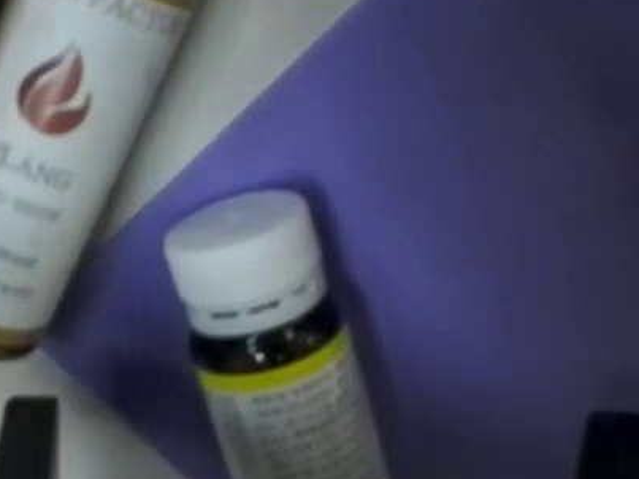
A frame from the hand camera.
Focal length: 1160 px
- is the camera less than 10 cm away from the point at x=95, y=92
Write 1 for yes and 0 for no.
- 0
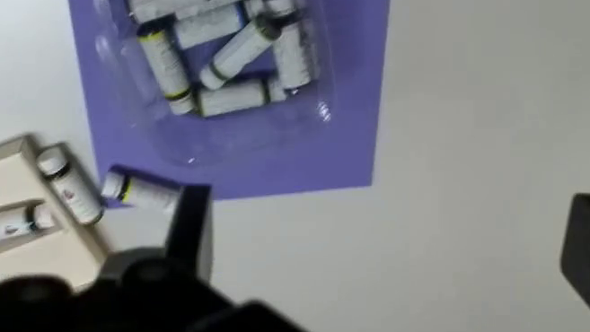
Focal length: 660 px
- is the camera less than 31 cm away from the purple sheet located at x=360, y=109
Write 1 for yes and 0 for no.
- 0
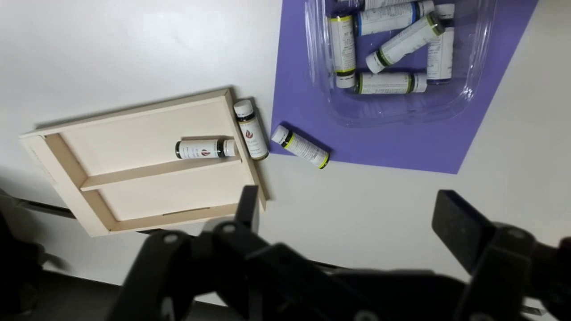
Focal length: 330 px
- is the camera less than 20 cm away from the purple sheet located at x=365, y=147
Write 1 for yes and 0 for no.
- 0
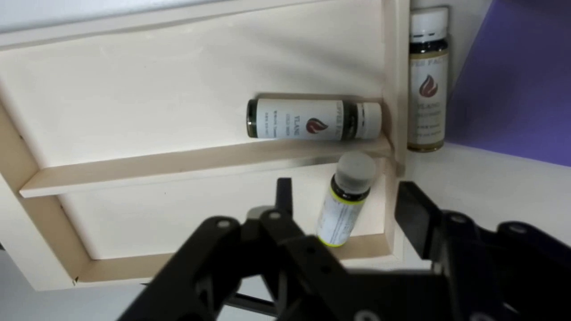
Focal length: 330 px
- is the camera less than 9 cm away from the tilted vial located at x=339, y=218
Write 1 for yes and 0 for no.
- 0
